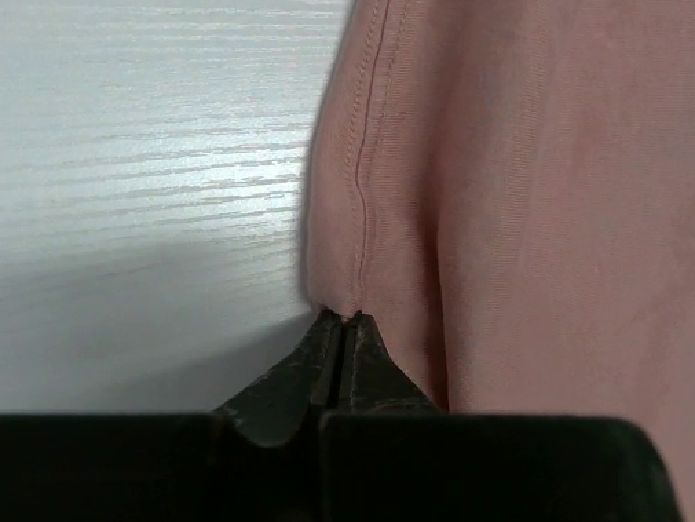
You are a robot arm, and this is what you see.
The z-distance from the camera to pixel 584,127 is 0.181 metres.
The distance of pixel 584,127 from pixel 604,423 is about 0.170 metres.
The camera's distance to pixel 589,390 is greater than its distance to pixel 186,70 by 0.043 metres.
